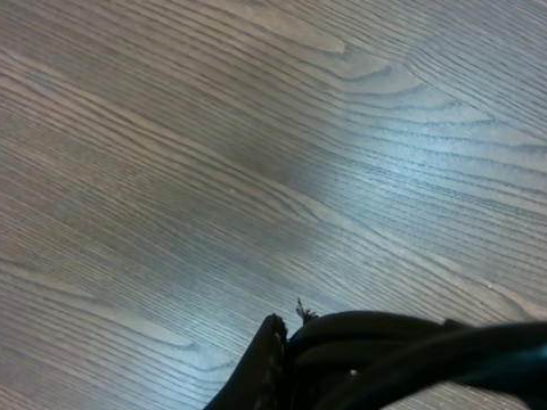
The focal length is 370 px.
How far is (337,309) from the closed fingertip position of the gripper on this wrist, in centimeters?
23.6

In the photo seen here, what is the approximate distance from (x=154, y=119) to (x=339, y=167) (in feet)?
0.514

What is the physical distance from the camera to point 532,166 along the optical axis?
28.5 centimetres

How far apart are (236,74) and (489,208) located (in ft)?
0.768

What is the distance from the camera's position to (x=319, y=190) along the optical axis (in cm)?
30.5

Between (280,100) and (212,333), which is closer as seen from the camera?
(280,100)

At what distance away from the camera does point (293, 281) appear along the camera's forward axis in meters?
0.319

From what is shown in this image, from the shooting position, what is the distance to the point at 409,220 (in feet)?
0.989

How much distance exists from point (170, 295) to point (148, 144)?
5.19 inches

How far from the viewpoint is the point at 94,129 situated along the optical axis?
1.041 ft

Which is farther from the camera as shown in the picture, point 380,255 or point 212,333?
point 212,333

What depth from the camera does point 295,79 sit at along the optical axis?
0.295 metres

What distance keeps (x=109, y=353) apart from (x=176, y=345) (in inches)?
2.46

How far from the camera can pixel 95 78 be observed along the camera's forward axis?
31.1 cm

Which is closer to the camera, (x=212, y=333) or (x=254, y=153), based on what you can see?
(x=254, y=153)

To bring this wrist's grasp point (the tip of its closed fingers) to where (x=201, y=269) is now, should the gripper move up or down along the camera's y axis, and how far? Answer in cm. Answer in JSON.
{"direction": "down", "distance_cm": 2.2}

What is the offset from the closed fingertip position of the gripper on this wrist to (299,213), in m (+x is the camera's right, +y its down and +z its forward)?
(0.016, -0.027, 0.215)

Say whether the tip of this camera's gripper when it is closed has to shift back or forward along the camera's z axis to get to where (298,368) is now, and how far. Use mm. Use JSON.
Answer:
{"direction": "back", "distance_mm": 19}

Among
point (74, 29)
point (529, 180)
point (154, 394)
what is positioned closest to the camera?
point (529, 180)

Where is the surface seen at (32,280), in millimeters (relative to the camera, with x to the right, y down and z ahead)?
(-214, 67, 343)

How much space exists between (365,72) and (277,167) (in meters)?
0.103

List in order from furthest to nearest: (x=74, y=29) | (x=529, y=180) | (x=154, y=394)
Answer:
(x=154, y=394) → (x=74, y=29) → (x=529, y=180)

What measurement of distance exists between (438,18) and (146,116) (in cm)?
24.5

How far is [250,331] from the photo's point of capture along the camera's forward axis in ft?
1.081

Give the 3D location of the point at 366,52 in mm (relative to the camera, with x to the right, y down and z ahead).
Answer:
(73, -120, 287)

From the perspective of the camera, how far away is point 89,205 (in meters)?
0.327

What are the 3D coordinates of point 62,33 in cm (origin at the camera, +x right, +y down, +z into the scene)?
(-17.0, -13.8, 30.9)
